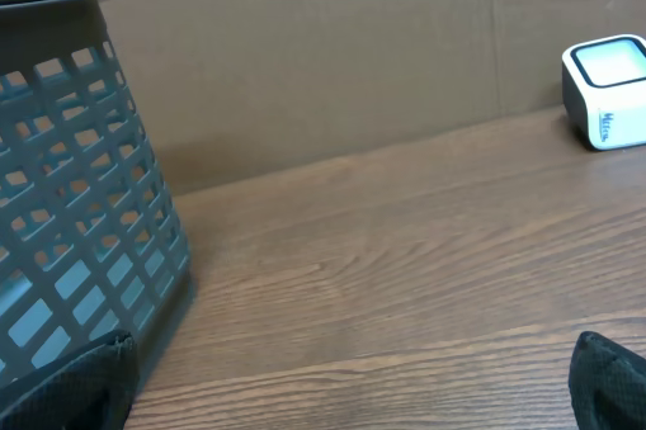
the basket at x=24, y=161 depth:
9.2 inches
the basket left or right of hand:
left
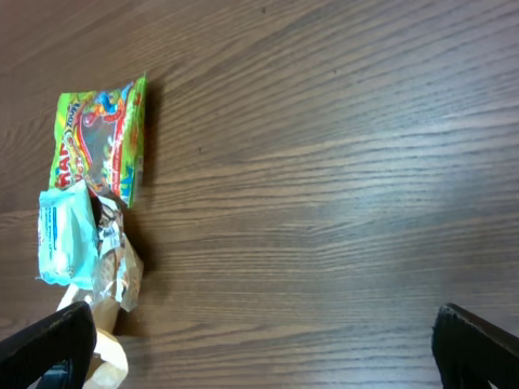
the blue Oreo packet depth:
15.8 inches
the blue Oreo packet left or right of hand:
left
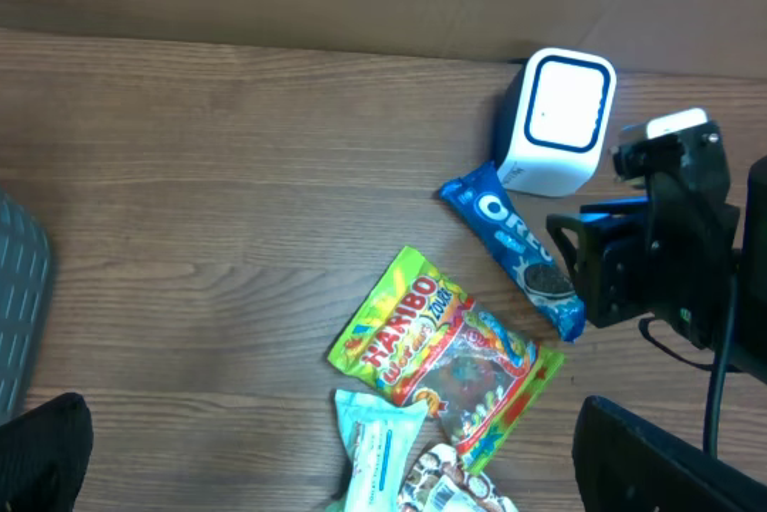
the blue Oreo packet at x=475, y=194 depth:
18.1 inches
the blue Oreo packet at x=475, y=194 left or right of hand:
right
